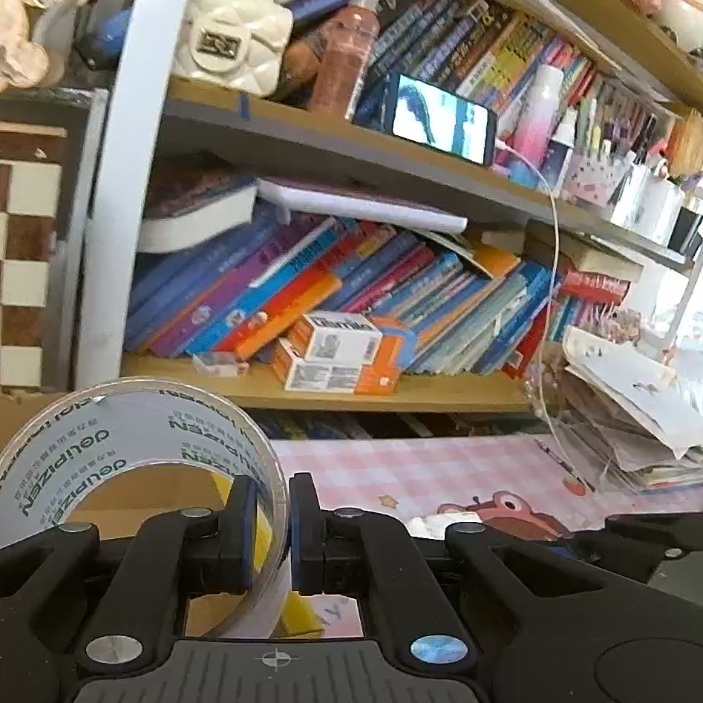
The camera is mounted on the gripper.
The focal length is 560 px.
Q1. What's the box at x=321, y=338's width, in centimetres? Use a full sentence.
A1. The real-world width of the box at x=321, y=338 is close to 5.8 cm.

Q2. Order the bookshelf at x=419, y=395 and the box at x=321, y=338 by distance to the camera: which is closest? Use a full sentence.
A2. Depth-wise, of the bookshelf at x=419, y=395 and the box at x=321, y=338, the nearer is the box.

Q3. Can u tell how long the box at x=321, y=338 is
Use centimetres. Use a full sentence.
A3. The span of the box at x=321, y=338 along its longest direction is 10.3 cm.

